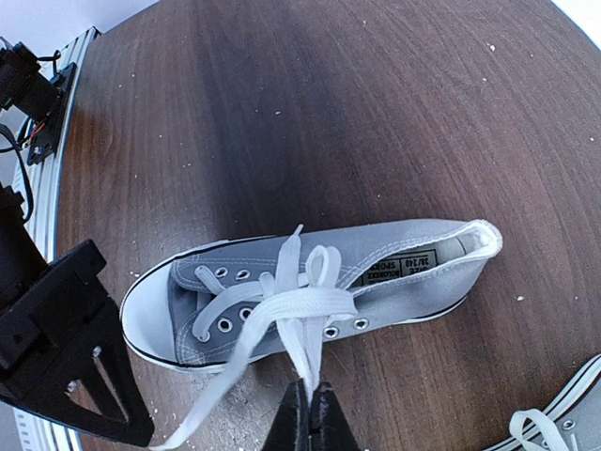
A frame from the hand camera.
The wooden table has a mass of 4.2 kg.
Question: Which sits closer to the camera, the point at column 539, row 64 or the printed label near column 404, row 268, in this frame?
Answer: The printed label near column 404, row 268

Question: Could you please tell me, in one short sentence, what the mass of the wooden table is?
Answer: The wooden table has a mass of 4.2 kg.

Question: Hey, which is nearer the camera, the point at column 533, row 304 or the point at column 185, row 170?
Answer: The point at column 533, row 304

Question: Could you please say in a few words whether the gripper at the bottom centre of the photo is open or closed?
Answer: Closed on the white lace

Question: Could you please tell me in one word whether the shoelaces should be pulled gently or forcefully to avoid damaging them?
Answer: Gently

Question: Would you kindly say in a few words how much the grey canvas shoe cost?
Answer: Sorry, I can't tell its price

